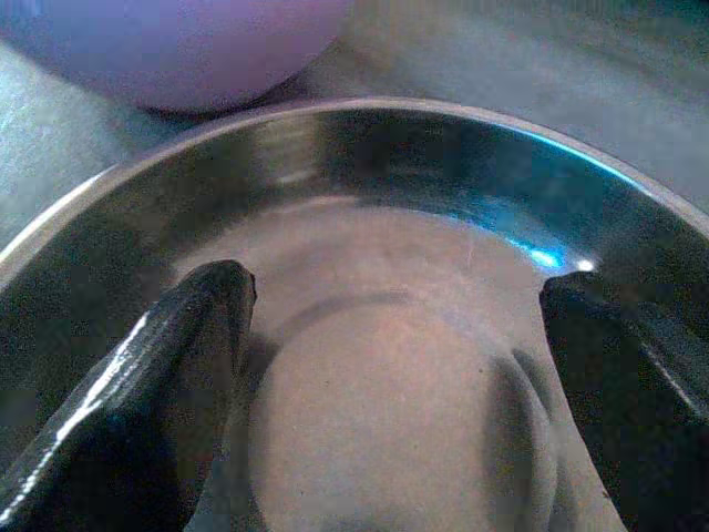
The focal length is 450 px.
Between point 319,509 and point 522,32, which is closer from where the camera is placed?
point 319,509

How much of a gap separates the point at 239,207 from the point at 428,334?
0.061 metres

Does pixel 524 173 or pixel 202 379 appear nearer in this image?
pixel 202 379

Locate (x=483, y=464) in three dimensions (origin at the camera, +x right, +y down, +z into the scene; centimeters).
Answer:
(2.8, 4.6, 9.7)

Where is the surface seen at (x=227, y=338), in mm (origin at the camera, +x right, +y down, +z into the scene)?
(-23, 15, 81)

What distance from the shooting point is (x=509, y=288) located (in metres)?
0.119

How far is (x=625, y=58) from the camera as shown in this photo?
177 millimetres

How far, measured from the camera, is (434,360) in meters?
0.111

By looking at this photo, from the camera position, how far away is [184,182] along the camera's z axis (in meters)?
0.104

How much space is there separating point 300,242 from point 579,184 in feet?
0.243

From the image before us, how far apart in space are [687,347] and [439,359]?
0.057 metres

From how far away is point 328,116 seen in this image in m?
0.110

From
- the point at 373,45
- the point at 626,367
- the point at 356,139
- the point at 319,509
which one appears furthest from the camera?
the point at 373,45

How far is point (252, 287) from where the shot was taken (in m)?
0.101

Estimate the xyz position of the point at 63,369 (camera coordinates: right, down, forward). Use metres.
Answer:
(-0.063, 0.024, 0.095)

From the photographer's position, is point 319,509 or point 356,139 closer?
point 319,509

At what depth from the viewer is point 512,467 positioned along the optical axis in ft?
0.317

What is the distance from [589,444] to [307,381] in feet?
0.200

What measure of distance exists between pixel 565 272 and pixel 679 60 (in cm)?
12.5

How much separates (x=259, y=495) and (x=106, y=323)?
0.054 m

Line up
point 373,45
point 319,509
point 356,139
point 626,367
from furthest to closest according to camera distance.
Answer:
1. point 373,45
2. point 356,139
3. point 319,509
4. point 626,367

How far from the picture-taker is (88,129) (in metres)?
0.146

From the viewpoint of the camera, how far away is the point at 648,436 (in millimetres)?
64
